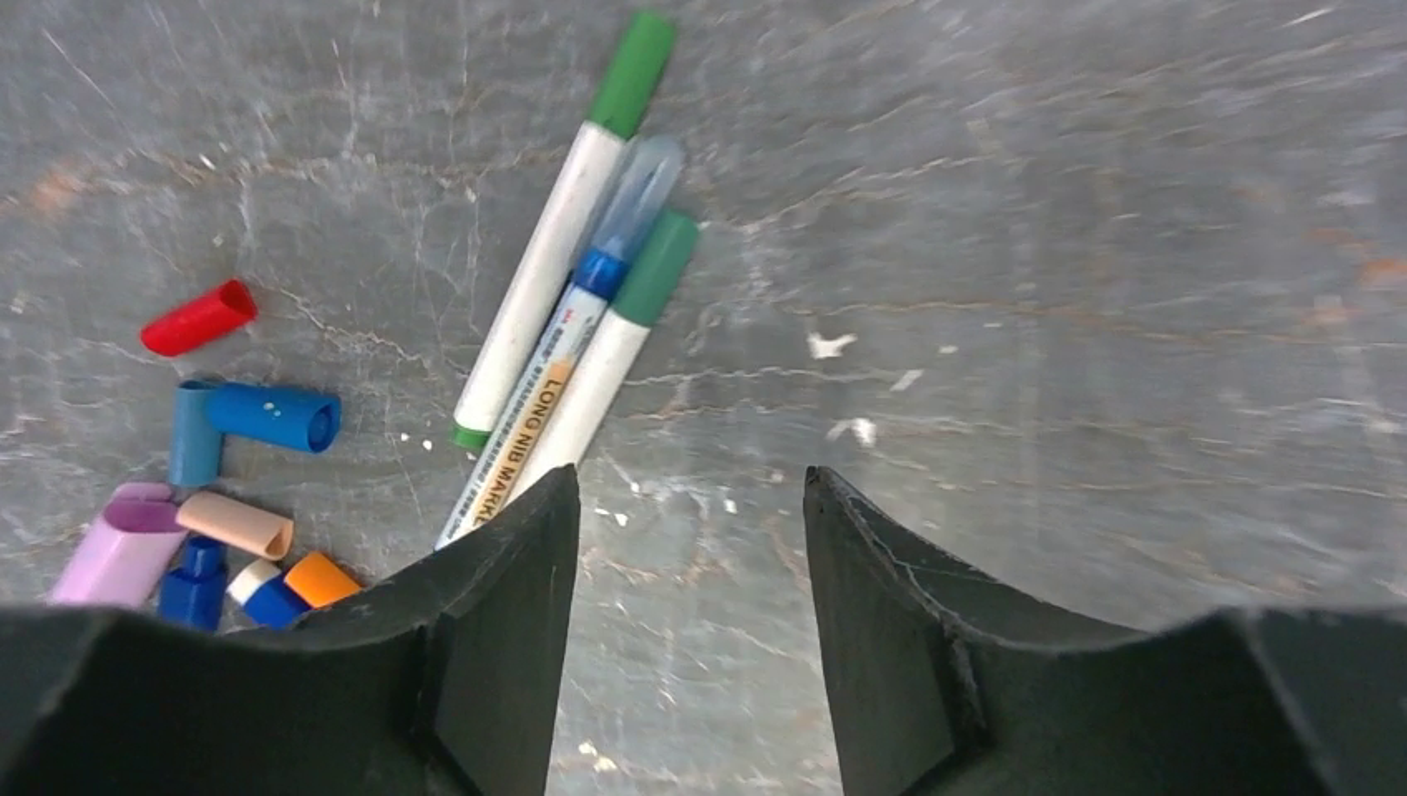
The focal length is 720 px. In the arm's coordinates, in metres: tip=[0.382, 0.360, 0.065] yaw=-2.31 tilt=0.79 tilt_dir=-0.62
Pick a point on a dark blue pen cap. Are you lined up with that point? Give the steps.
Dark blue pen cap: at (281, 415)
Going straight down, the gripper lands at: (714, 442)
Gap right in the image ≈ -0.119 m
Gap up in the image ≈ 0.006 m
Image right, in the arm's axes = (cos(yaw), sin(yaw)) = (cos(-2.31), sin(-2.31)) = (-0.674, -0.739)
Image up, in the arm's axes = (-sin(yaw), cos(yaw)) = (0.739, -0.674)
Move = gap right × image right + gap up × image up = -0.119 × (-0.674, -0.739) + 0.006 × (0.739, -0.674) = (0.085, 0.084) m
Goal = tip + move = (0.382, 0.360) + (0.085, 0.084) = (0.467, 0.444) m
Length of the move = √(0.085² + 0.084²) = 0.120 m
Lined up (within 0.02 m)? 0.120 ≥ 0.02, so no
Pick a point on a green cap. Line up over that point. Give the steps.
Green cap: at (661, 261)
Going straight down, the gripper lands at: (714, 442)
Gap right in the image ≈ -0.013 m
Gap up in the image ≈ 0.048 m
Image right, in the arm's axes = (cos(yaw), sin(yaw)) = (cos(-2.31), sin(-2.31)) = (-0.674, -0.739)
Image up, in the arm's axes = (-sin(yaw), cos(yaw)) = (0.739, -0.674)
Move = gap right × image right + gap up × image up = -0.013 × (-0.674, -0.739) + 0.048 × (0.739, -0.674) = (0.044, -0.023) m
Goal = tip + move = (0.382, 0.360) + (0.044, -0.023) = (0.426, 0.337) m
Length of the move = √(0.044² + (-0.023)²) = 0.050 m
Lined up before moving (within 0.02 m)? 0.050 ≥ 0.02, so no
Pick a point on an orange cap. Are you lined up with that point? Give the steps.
Orange cap: at (314, 579)
Going straight down, the gripper lands at: (714, 442)
Gap right in the image ≈ -0.117 m
Gap up in the image ≈ -0.043 m
Image right, in the arm's axes = (cos(yaw), sin(yaw)) = (cos(-2.31), sin(-2.31)) = (-0.674, -0.739)
Image up, in the arm's axes = (-sin(yaw), cos(yaw)) = (0.739, -0.674)
Move = gap right × image right + gap up × image up = -0.117 × (-0.674, -0.739) + (-0.043) × (0.739, -0.674) = (0.047, 0.115) m
Goal = tip + move = (0.382, 0.360) + (0.047, 0.115) = (0.429, 0.475) m
Length of the move = √(0.047² + 0.115²) = 0.124 m
Lined up (within 0.02 m)? 0.124 ≥ 0.02, so no
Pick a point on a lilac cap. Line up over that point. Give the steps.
Lilac cap: at (115, 571)
Going straight down, the gripper lands at: (714, 442)
Gap right in the image ≈ -0.172 m
Gap up in the image ≈ -0.039 m
Image right, in the arm's axes = (cos(yaw), sin(yaw)) = (cos(-2.31), sin(-2.31)) = (-0.674, -0.739)
Image up, in the arm's axes = (-sin(yaw), cos(yaw)) = (0.739, -0.674)
Move = gap right × image right + gap up × image up = -0.172 × (-0.674, -0.739) + (-0.039) × (0.739, -0.674) = (0.087, 0.153) m
Goal = tip + move = (0.382, 0.360) + (0.087, 0.153) = (0.469, 0.513) m
Length of the move = √(0.087² + 0.153²) = 0.176 m
Lined up before moving (within 0.02 m)? 0.176 ≥ 0.02, so no
